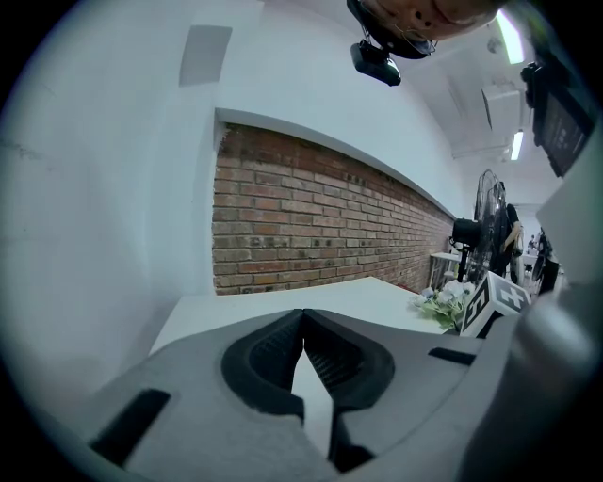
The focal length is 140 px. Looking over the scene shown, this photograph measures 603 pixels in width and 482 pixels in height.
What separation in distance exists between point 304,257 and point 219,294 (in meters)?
0.455

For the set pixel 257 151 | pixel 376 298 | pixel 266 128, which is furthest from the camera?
pixel 257 151

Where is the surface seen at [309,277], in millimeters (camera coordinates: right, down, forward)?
(41, 206, 766)

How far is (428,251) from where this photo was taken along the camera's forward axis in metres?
1.554

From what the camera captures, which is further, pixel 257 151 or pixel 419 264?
pixel 419 264

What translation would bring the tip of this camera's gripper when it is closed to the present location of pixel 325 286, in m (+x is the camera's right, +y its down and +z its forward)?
(0.085, 0.133, 0.434)

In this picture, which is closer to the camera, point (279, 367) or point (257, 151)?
point (279, 367)

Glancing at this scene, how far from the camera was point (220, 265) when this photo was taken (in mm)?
567

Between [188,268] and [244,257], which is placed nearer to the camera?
[188,268]

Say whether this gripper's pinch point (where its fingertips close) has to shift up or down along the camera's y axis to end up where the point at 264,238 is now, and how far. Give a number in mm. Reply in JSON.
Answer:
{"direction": "up", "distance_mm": 60}

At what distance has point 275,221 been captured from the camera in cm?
65.8

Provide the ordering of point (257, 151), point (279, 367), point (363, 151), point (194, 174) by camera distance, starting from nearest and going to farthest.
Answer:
point (279, 367) → point (194, 174) → point (257, 151) → point (363, 151)

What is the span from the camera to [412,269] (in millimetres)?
1346

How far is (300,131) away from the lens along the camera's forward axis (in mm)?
548

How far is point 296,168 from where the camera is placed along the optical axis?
0.676 metres

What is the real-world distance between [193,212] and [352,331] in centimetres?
47.3

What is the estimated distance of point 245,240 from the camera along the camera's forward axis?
0.605 m

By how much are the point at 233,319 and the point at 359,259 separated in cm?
84.3

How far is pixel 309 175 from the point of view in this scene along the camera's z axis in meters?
0.713

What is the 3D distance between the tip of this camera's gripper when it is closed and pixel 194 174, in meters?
0.459

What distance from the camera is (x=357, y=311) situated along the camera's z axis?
1.224 feet

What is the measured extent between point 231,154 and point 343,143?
0.539m

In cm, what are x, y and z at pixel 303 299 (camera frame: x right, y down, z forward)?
(0.6, 19.1, 43.1)

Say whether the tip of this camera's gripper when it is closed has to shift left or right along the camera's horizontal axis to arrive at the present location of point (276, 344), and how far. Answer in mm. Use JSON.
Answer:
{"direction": "left", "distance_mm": 22}

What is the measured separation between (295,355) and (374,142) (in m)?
1.010

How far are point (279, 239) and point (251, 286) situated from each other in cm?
26.3

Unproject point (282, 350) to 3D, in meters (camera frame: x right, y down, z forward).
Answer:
(-0.012, 0.065, 0.071)
